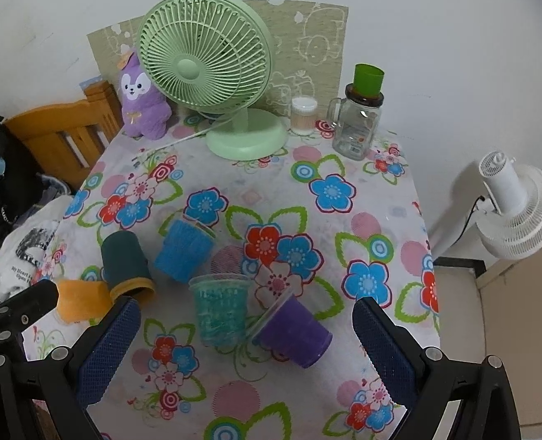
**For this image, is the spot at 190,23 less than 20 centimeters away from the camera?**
no

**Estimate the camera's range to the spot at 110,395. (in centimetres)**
Roughly 23.5 centimeters.

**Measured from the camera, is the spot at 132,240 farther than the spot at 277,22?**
no

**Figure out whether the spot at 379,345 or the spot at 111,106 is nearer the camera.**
It's the spot at 379,345.

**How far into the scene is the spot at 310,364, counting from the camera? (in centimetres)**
24.7 centimeters from the camera.

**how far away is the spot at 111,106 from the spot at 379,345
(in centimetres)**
It comes to 72.3 centimeters.

